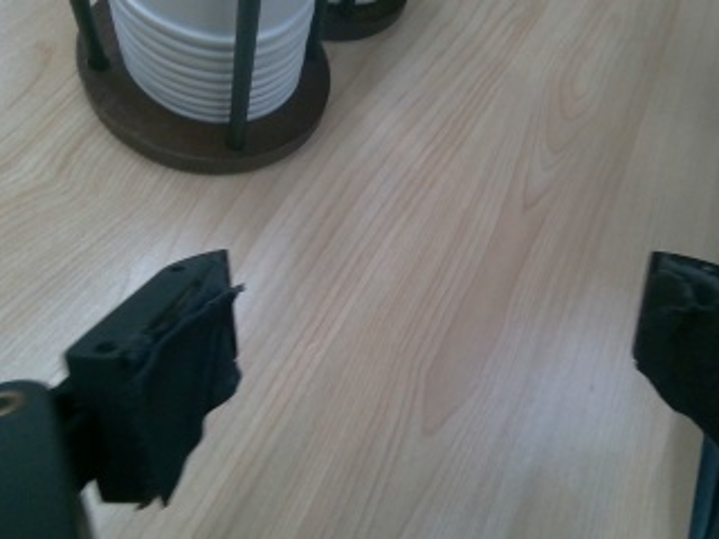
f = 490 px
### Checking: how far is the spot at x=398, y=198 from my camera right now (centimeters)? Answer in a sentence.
The camera is separated from the spot at x=398, y=198 by 23.3 centimeters.

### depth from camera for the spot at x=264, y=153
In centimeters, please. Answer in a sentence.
Seen from the camera, the spot at x=264, y=153 lies at a depth of 21.1 centimeters.

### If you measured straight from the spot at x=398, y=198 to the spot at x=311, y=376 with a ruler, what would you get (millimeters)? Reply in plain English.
Straight-line distance, the spot at x=398, y=198 to the spot at x=311, y=376: 94 millimeters.

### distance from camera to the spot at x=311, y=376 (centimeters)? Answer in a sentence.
The spot at x=311, y=376 sits 19.1 centimeters from the camera.

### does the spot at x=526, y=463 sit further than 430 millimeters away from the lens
no

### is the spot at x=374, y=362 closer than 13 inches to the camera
yes

